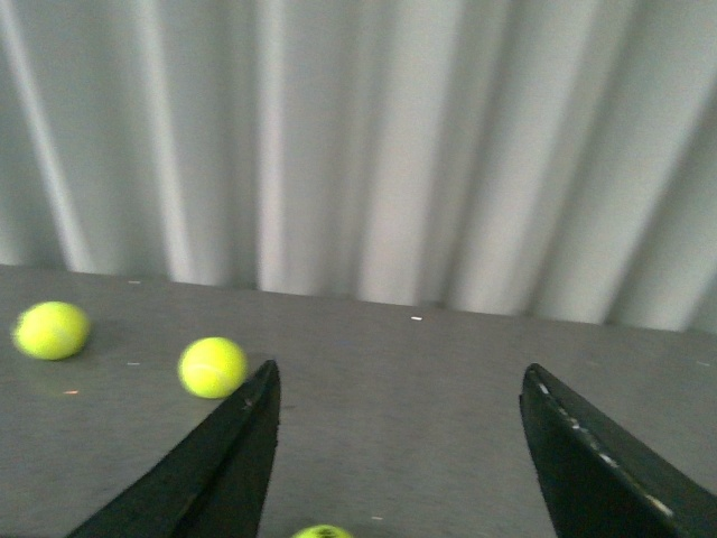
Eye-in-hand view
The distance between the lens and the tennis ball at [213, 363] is forty-eight centimetres.
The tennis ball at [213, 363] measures seven centimetres across.
